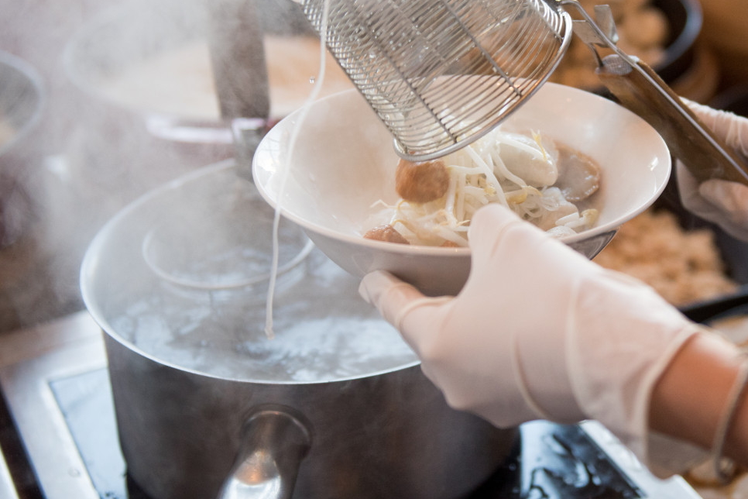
<question>What is the depth value of the noodle bowl at (372, 160)? I need it in centimeters. Number only.</question>
<answer>59.2</answer>
<question>What's the range from the camera to the surface at (505, 248)? I need it in centimeters. Number only.</question>
<answer>48.1</answer>
<question>What's the distance to the white latex glove at (543, 336) from the camera position? I need it in centimeters. Number only.</question>
<answer>46.4</answer>
<question>Please report the distance between the lens and the surface at (382, 53). I need it in centimeters. Number only.</question>
<answer>50.3</answer>
<question>Please tell me the depth of the surface at (506, 301) as seen from the camera. I need it in centimeters. Number only.</question>
<answer>47.3</answer>
